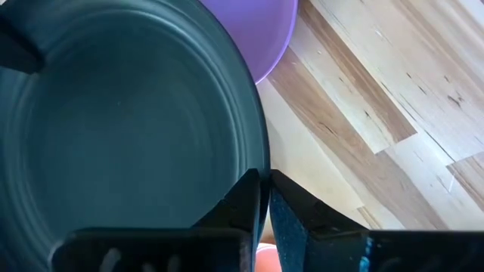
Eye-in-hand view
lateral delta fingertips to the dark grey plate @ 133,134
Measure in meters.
I'd say 0.079 m to the left.
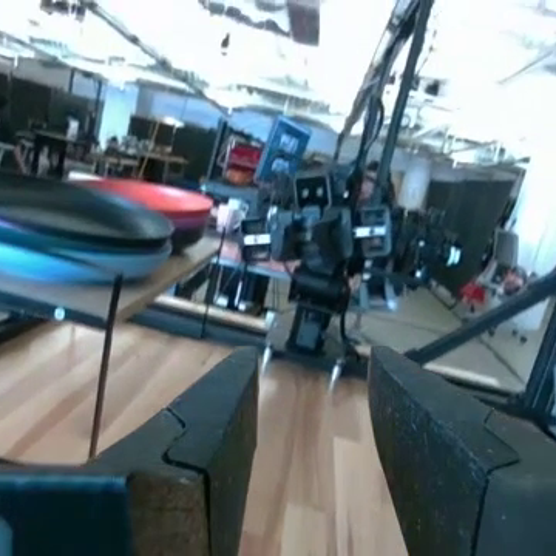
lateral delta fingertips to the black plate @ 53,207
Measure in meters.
I'd say 0.224 m to the left.
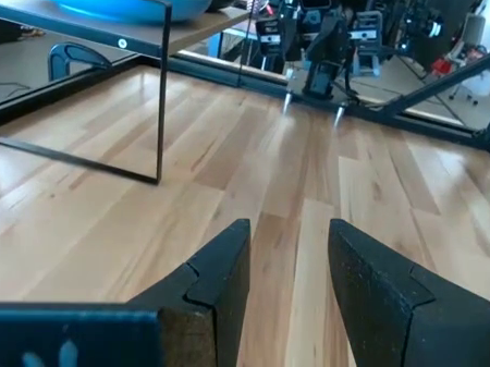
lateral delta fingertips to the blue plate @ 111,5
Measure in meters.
I'd say 0.140 m to the left.
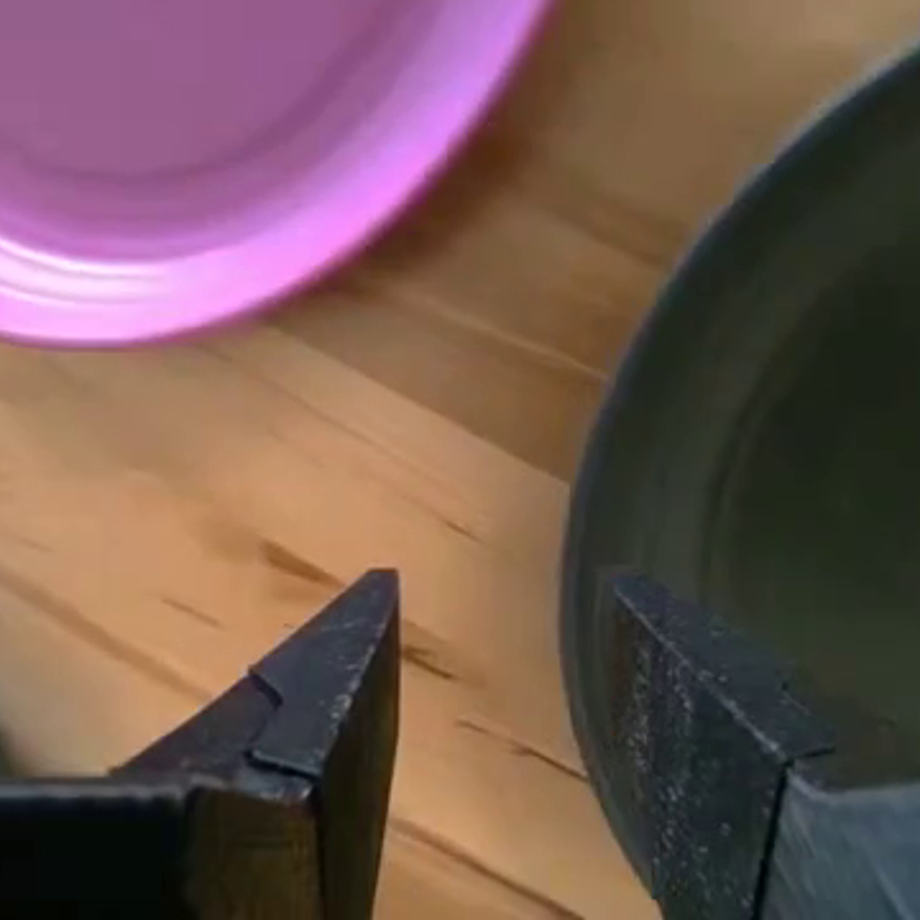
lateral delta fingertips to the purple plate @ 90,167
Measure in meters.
I'd say 0.081 m to the left.
